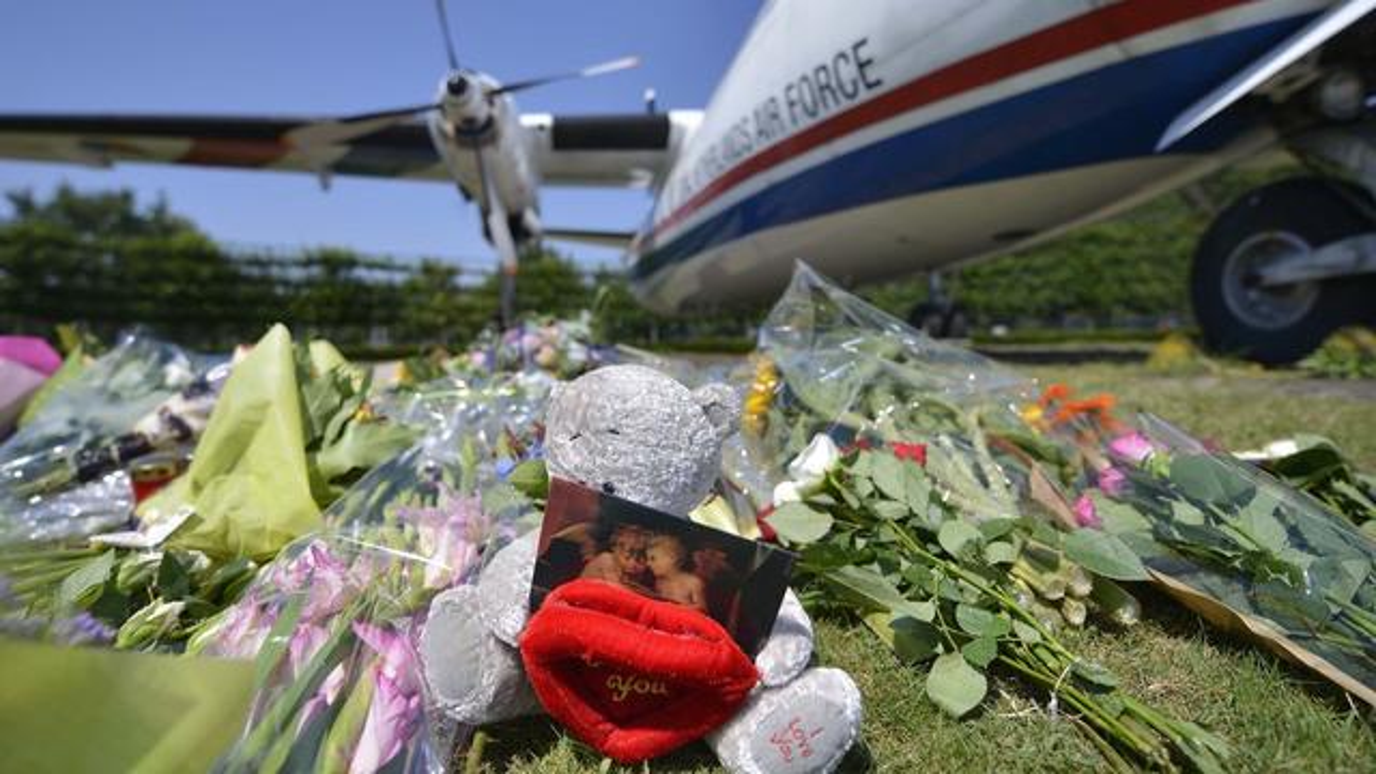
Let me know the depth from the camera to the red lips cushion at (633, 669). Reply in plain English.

I'd estimate 0.457 meters.

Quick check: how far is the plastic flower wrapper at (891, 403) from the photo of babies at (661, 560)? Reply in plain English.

My estimate is 0.351 meters.

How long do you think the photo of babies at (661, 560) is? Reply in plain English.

0.138 meters.

